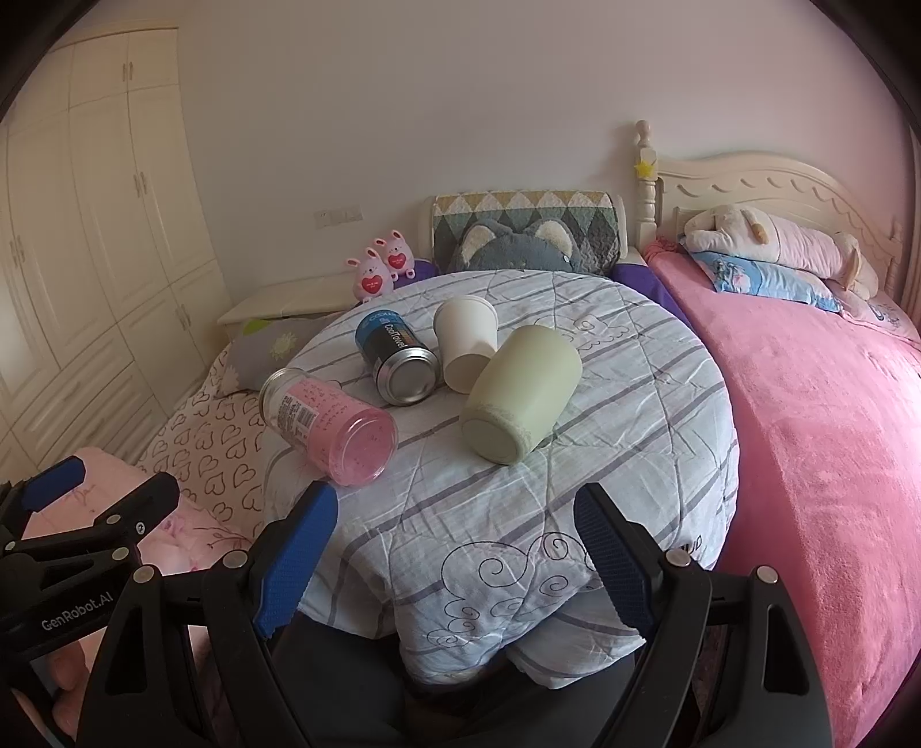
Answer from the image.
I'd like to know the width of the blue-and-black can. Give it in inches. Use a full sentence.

The true width of the blue-and-black can is 2.1 inches.

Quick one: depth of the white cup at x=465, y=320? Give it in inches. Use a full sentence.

Judging by eye, the white cup at x=465, y=320 is 14.0 inches from the camera.

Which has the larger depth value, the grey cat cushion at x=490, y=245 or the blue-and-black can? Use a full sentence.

When the grey cat cushion at x=490, y=245 and the blue-and-black can are compared by camera distance, the farther is the grey cat cushion.

